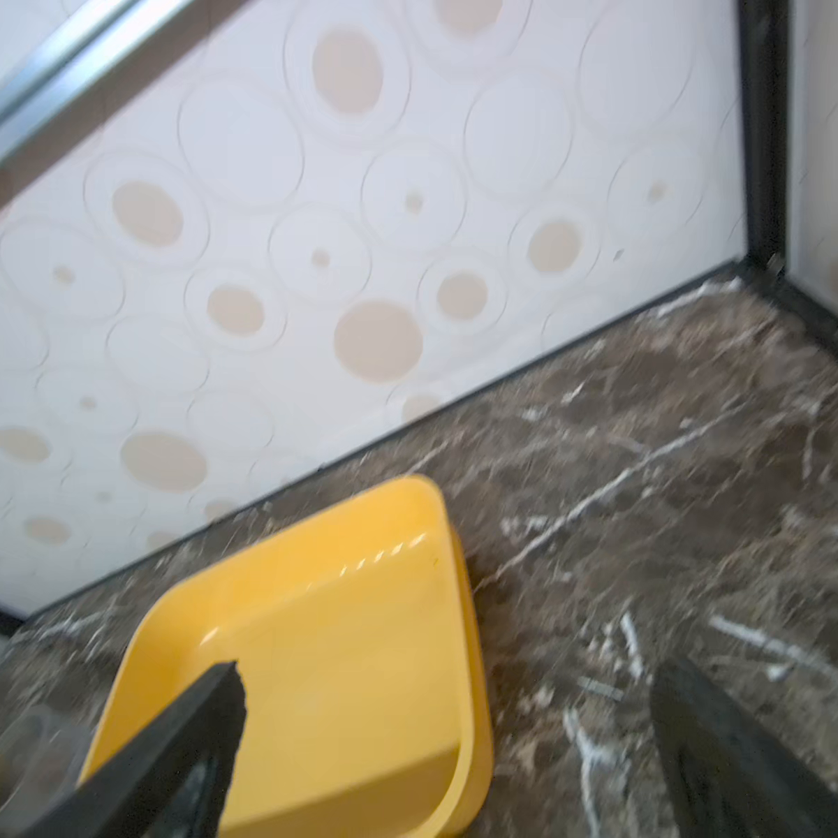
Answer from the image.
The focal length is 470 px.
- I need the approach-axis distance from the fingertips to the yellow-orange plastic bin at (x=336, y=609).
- 0.264 metres along the approach axis.
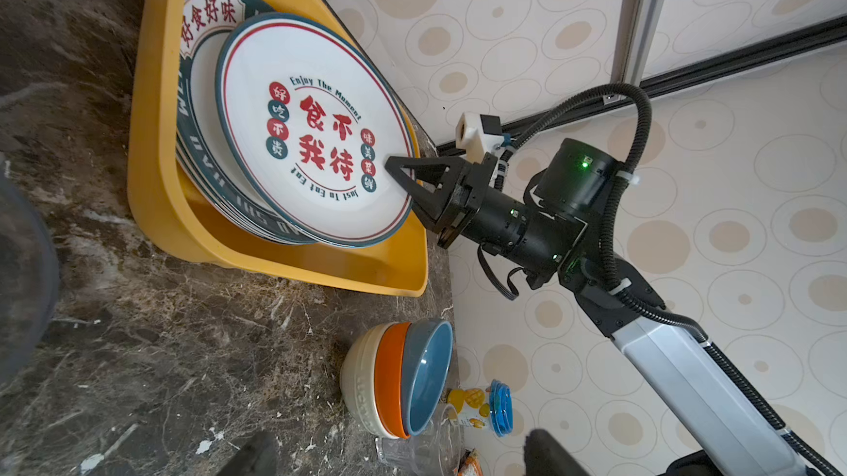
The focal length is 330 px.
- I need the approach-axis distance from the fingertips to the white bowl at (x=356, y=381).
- 0.181 metres along the approach axis.
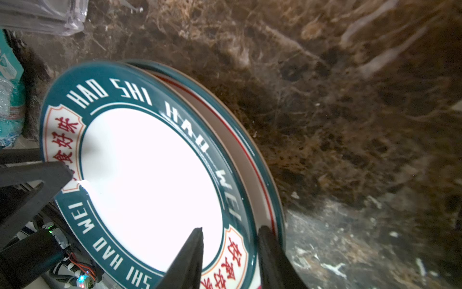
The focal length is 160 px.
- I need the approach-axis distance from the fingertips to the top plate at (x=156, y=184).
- 0.048 metres along the approach axis.
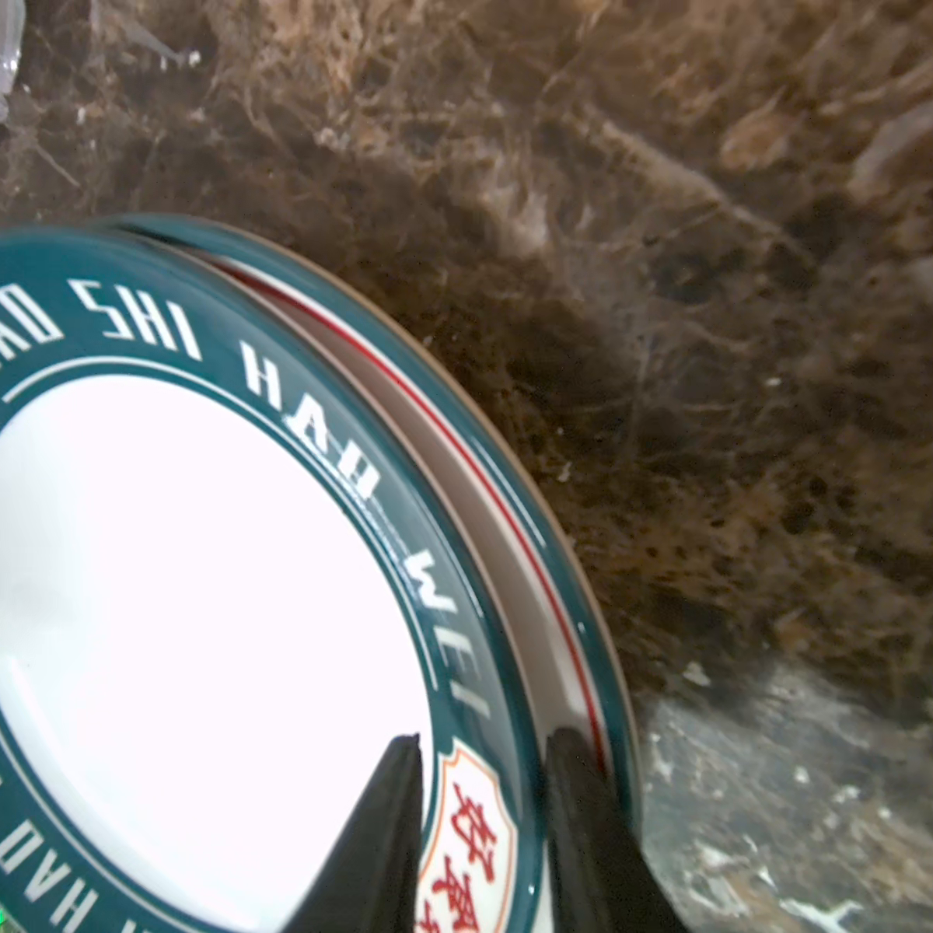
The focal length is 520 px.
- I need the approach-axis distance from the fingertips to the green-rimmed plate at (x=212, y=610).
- 0.037 metres along the approach axis.
